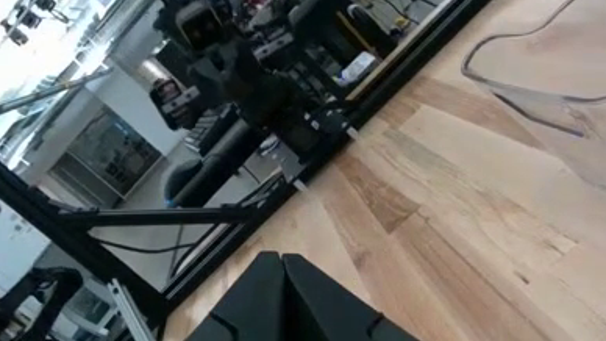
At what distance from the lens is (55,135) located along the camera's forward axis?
4565 millimetres

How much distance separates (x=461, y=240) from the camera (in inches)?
16.02

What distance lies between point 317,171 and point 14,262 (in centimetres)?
382.0

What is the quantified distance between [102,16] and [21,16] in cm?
70.7

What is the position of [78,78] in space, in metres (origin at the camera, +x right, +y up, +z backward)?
(-2.111, 0.865, -4.571)

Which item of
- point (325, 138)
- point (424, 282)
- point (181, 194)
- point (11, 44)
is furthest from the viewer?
point (11, 44)

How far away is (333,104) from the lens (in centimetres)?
76.5

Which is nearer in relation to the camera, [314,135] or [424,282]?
[424,282]

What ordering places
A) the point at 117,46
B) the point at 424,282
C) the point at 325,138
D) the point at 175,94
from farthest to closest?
the point at 117,46 > the point at 325,138 > the point at 175,94 > the point at 424,282

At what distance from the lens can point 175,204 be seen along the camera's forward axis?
1.110 m

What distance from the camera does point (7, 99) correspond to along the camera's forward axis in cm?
427.8

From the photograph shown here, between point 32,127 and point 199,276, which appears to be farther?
point 32,127

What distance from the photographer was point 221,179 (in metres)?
1.128

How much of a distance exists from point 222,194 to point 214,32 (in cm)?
60.5

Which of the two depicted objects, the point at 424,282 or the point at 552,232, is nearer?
the point at 552,232

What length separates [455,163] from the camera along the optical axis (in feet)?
1.636

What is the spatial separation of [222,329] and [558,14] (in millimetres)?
593

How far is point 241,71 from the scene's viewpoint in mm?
565

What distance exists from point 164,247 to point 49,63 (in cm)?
423.6

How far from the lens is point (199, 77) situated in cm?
56.5

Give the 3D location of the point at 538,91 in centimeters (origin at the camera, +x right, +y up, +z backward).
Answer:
(20.6, 7.0, -48.5)

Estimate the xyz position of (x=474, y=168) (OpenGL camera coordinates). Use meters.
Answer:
(0.147, 0.002, -0.468)

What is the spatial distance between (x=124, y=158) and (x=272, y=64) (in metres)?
4.576
